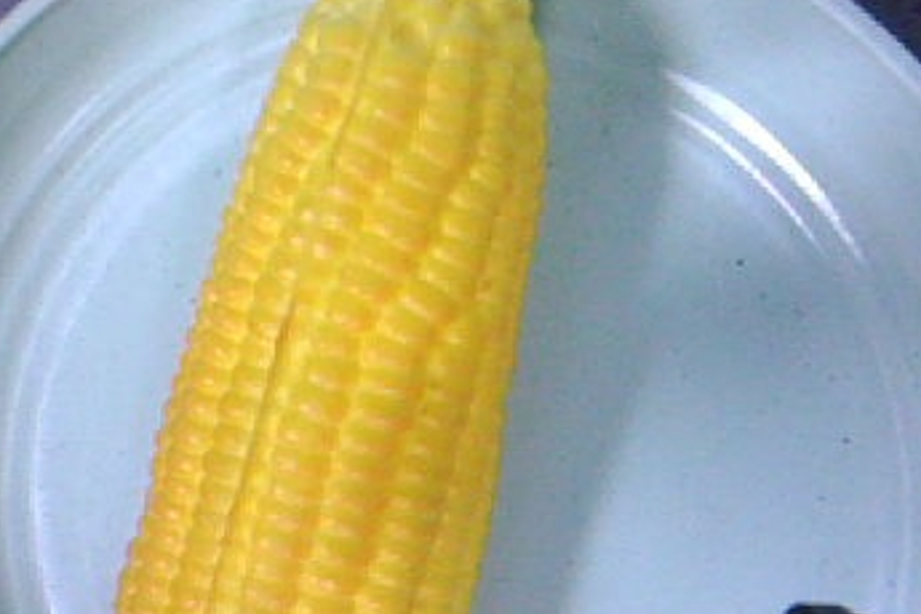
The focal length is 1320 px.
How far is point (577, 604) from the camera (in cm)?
20.0
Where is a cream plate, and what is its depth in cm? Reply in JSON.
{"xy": [807, 383], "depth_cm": 19.0}
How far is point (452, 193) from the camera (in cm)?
16.2
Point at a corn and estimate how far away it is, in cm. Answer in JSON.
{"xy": [311, 543], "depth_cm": 16.6}
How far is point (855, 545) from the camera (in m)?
0.19
